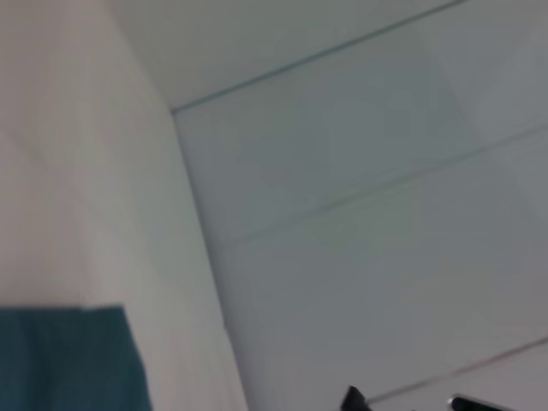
How far is the spot at pixel (357,199) from me, looking through this camera?
Answer: Roughly 104.3 cm from the viewpoint.
Could you estimate how far the spot at pixel (272,108) is from the camera?
Answer: Somewhere near 119.2 cm.
please estimate depth for the spot at pixel (237,87)
Answer: Close to 123.3 cm.
Now determine: the spot at pixel (305,16) or the spot at pixel (74,226), which is farther from the camera?
Answer: The spot at pixel (305,16), by depth.
